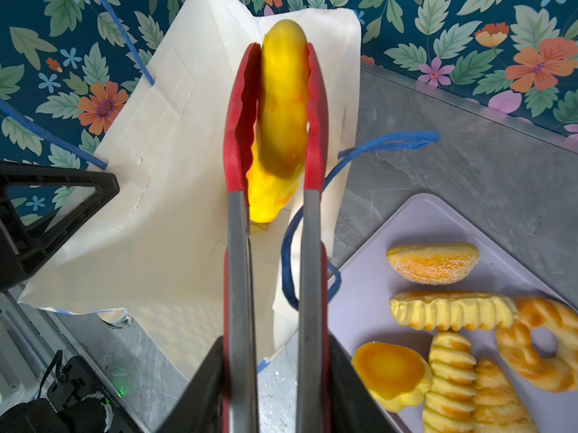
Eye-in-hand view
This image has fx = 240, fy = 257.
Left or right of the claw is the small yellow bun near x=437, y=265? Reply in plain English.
The small yellow bun near x=437, y=265 is positioned to the gripper's right.
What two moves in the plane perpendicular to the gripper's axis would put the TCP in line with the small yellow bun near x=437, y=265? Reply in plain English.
In the tool frame, pointing the fingers straight at the small yellow bun near x=437, y=265 calls for a shift of 21.4 cm to the right and 11.6 cm down.
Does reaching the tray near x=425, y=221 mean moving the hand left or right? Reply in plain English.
For alignment with the tray near x=425, y=221, the direction of travel is right.
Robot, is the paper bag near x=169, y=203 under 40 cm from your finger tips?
Yep.
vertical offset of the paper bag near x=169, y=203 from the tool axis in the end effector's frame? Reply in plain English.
The up/down offset of the paper bag near x=169, y=203 from the tool axis, in the gripper frame, is 2.3 cm down.
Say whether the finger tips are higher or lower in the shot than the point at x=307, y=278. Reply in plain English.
In the shot, the finger tips appear lower than the point at x=307, y=278.
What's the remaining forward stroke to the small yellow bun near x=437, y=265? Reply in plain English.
The gripper's remaining advance to be level with the small yellow bun near x=437, y=265 is 18.8 cm.
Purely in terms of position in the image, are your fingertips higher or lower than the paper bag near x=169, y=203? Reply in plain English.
The fingertips are lower in the image.
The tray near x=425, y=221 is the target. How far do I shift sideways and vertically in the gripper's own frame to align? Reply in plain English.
To line the gripper up with the tray near x=425, y=221 in its own frame, it should move 24.5 cm to the right and 10.5 cm down.
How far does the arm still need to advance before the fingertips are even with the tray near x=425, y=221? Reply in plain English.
Depth-wise, along the approach, the tray near x=425, y=221 lies in front of the fingers by 27.5 cm.
